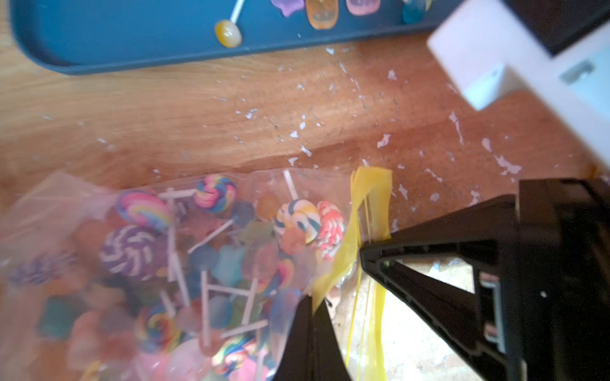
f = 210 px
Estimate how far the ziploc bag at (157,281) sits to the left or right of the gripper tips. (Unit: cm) Left by 8 cm
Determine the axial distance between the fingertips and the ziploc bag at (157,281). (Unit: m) 0.02 m
